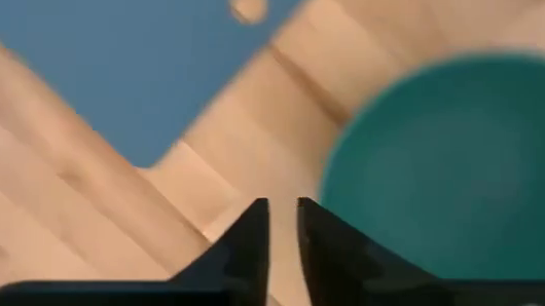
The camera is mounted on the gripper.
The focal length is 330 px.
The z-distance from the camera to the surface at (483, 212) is 21.6 cm.
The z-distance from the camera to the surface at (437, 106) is 19.9 cm.
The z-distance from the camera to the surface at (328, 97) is 22.3 cm.
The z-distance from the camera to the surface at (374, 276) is 5.9 cm.
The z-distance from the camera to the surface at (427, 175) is 21.6 cm.
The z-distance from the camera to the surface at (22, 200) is 25.8 cm.
